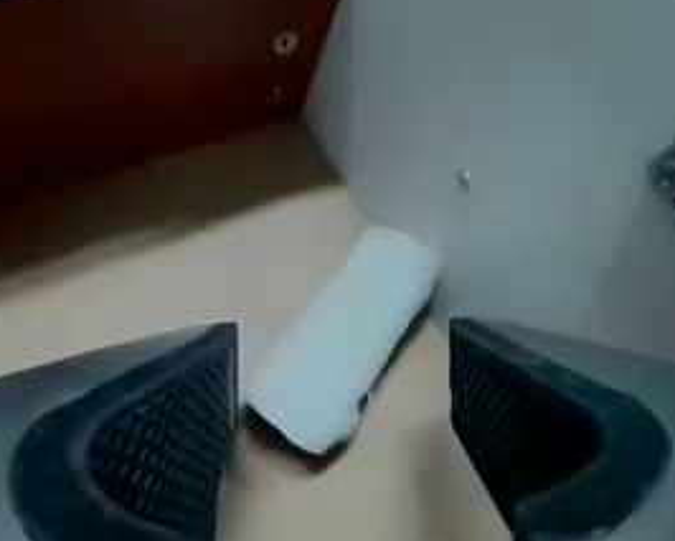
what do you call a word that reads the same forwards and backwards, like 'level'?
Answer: it's called a palindrome.
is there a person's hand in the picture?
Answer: no, there's no hand in view.
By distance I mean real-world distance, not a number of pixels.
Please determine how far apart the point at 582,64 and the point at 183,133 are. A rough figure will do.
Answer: ~7 inches
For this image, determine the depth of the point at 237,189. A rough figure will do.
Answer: ~7 inches
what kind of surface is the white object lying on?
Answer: it's lying on a plain, light beige surface in the corner of what looks like a cabinet or drawer.
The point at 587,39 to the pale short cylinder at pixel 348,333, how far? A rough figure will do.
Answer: ~5 inches
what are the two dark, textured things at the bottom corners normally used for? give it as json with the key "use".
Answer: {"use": "gripping and picking up objects"}
